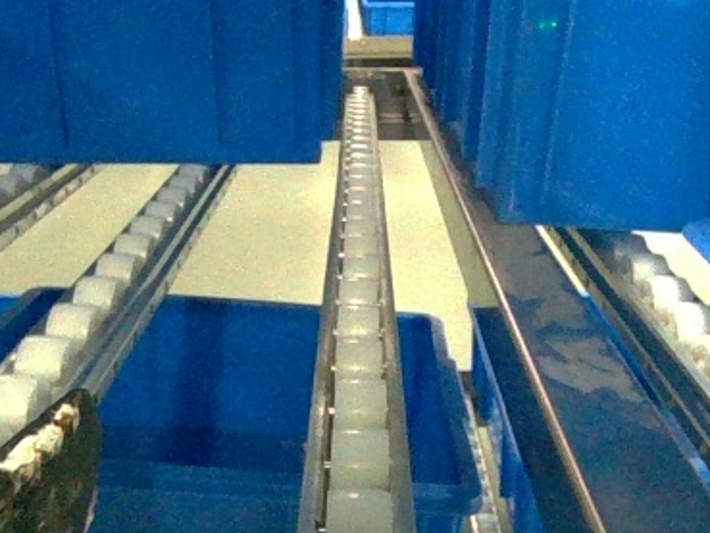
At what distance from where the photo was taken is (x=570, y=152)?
428mm

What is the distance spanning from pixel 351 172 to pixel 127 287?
259mm

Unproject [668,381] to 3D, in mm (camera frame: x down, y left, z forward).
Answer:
(55, -150, 372)

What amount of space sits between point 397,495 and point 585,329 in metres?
0.11

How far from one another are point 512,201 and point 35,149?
0.43 meters

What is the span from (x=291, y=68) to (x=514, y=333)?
1.281 feet

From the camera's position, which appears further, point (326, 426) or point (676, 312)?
point (676, 312)

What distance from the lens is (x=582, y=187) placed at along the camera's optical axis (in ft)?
1.44

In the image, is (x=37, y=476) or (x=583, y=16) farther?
(x=583, y=16)

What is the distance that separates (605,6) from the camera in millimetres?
394

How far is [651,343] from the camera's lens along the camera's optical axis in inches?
15.60

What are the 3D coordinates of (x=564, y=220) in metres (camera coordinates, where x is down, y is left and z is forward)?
(-0.027, -0.121, 0.447)

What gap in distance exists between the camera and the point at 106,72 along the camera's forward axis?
641 mm

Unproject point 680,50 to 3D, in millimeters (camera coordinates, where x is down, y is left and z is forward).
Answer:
(-113, -170, 402)

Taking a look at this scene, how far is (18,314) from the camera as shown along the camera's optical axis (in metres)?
0.80

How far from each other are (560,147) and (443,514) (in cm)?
31.4

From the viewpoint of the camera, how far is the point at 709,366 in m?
0.35

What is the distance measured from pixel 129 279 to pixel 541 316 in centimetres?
25.0

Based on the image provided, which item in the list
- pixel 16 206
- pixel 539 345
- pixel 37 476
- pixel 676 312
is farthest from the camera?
pixel 16 206

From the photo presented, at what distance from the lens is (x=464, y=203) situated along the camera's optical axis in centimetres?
47.5

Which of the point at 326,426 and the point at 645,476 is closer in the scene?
the point at 645,476

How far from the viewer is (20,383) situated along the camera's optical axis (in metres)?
0.33

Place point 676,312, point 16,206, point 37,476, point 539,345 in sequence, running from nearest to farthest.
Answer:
point 37,476 → point 539,345 → point 676,312 → point 16,206
